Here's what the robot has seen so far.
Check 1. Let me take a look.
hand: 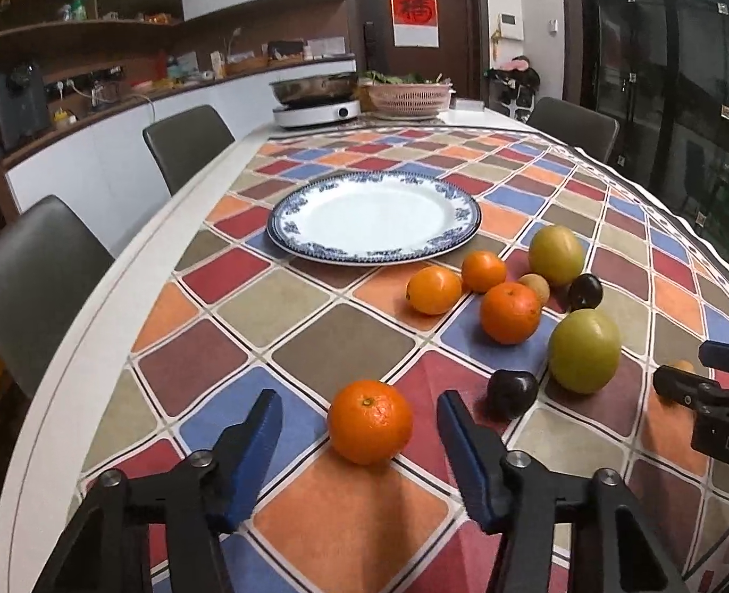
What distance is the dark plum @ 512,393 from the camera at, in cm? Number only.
14.9
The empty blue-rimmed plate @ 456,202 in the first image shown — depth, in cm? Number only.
34.1
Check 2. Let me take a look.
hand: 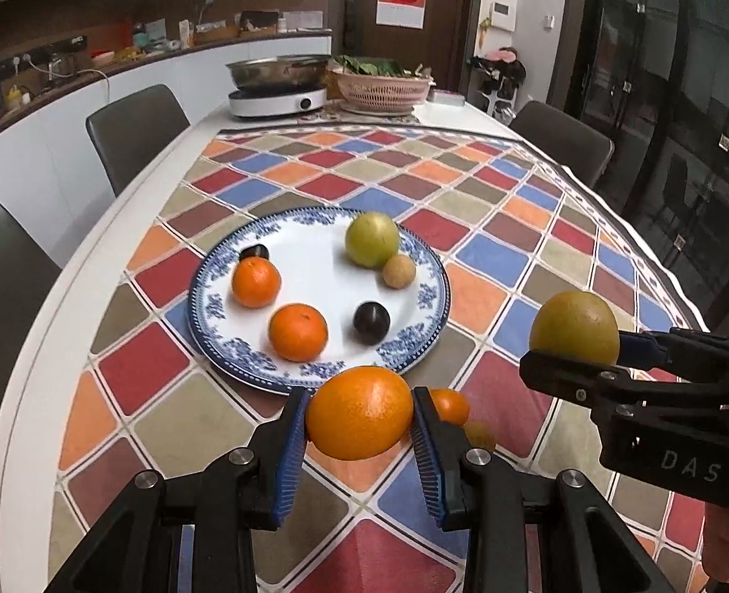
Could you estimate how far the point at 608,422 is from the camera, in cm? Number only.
7.5
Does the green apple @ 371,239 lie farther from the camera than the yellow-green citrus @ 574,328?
yes
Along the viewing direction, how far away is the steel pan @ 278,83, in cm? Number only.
62.5
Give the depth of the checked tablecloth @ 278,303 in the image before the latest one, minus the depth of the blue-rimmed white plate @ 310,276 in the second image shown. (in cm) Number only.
-3.9
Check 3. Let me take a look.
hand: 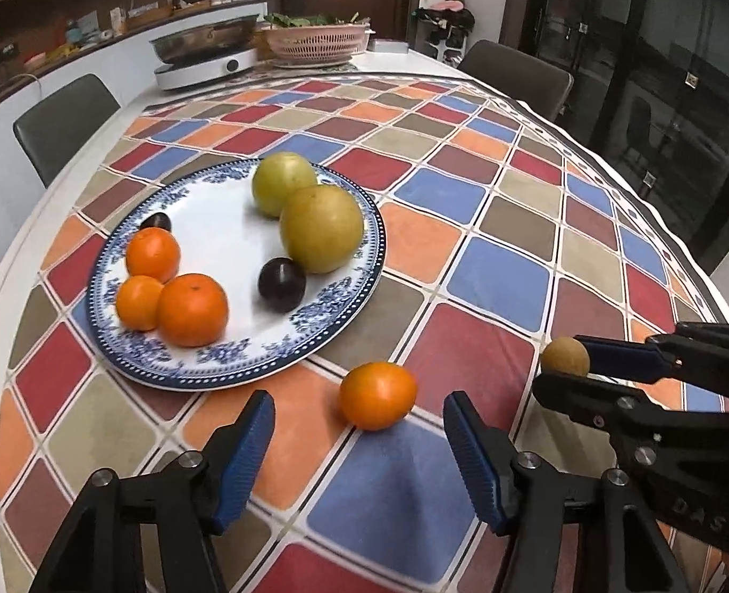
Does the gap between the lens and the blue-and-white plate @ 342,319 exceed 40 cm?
no
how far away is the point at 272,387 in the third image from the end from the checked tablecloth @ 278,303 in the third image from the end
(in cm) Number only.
7.9
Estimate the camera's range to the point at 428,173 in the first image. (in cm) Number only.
44.6
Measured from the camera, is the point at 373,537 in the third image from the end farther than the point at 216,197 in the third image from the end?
no
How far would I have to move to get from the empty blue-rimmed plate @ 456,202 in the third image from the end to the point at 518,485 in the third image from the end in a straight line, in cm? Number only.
32.2
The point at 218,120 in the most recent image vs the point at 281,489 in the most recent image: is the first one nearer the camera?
no
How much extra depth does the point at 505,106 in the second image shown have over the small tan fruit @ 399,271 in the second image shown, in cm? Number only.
150.9
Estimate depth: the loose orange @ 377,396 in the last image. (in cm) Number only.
13.1
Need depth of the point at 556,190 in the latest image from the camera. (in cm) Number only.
31.1
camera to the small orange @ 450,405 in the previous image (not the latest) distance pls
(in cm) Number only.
18.0
